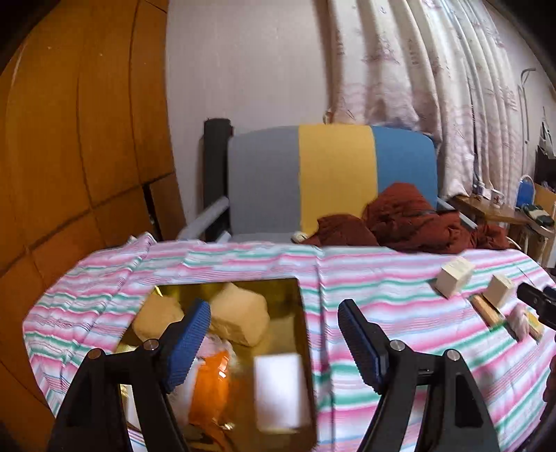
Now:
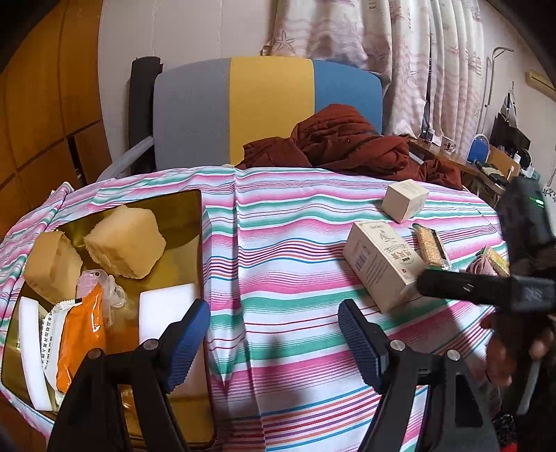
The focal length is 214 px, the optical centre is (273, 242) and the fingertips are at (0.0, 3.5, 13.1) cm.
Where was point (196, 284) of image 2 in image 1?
[300, 354]
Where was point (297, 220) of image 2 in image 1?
[370, 303]
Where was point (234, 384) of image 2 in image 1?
[322, 419]
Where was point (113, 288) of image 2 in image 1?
[231, 352]
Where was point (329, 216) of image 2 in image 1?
[395, 298]
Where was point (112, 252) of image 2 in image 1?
[233, 326]
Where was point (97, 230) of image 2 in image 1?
[216, 306]
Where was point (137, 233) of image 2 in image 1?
[251, 313]
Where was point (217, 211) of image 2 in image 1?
[306, 292]
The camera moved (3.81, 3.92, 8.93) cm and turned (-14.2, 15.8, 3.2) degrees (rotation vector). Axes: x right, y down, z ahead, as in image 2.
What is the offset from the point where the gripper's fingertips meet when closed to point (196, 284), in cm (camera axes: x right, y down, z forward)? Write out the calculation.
Same point in image 1: (300, 354)
Lens distortion: too large to triangulate
Depth by eye ≈ 17.5 cm
Right of the camera ≈ -6.7 cm
Down from the camera ≈ 3.7 cm
Offset = (right, down, depth) - fingertips = (-6.7, 3.7, 17.5) - (0.0, 3.5, 13.1) = (-6.7, 0.2, 4.4) cm
Would closing now pinch that exact spot? no
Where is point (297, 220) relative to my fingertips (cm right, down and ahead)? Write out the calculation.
Same point in image 1: (370, 303)
Lens distortion: too large to triangulate
Depth by eye ≈ 28.7 cm
Right of the camera = (x - centre x) · depth / focal length = (297 - 273) · 28.7 / 214 = 3.2 cm
Down from the camera = (y - centre y) · depth / focal length = (220 - 242) · 28.7 / 214 = -3.0 cm
Offset = (right, down, depth) - fingertips = (3.2, -3.0, 28.7) - (0.0, 3.5, 13.1) = (3.2, -6.5, 15.6) cm
Would closing now pinch that exact spot? no
